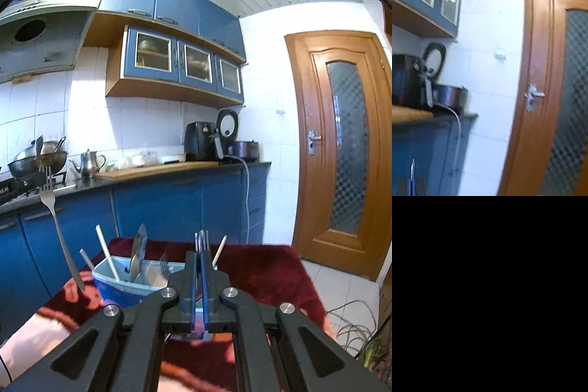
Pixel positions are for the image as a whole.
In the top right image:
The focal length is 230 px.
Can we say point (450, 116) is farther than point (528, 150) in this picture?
No

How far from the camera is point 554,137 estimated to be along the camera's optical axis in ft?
4.894

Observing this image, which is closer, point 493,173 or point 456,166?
point 456,166

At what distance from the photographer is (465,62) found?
1662 millimetres

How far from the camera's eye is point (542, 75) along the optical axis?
1.519 m

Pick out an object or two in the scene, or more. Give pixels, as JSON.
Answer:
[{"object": "steel fork", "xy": [412, 173]}]

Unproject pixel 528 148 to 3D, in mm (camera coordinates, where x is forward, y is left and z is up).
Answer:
(1520, -267, -325)

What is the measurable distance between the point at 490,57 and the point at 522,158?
72.0 centimetres

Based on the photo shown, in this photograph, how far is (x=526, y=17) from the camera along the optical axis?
1.552 meters

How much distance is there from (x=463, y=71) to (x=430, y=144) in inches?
29.39

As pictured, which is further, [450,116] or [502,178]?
[502,178]

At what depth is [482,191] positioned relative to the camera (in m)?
1.598

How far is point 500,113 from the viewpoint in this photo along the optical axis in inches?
62.71

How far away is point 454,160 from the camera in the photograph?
4.630ft

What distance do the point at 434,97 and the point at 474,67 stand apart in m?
0.393

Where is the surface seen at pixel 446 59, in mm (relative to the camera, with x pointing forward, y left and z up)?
(1693, 320, 289)

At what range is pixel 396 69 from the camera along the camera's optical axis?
113.3 centimetres

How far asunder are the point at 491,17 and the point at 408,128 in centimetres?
111.2
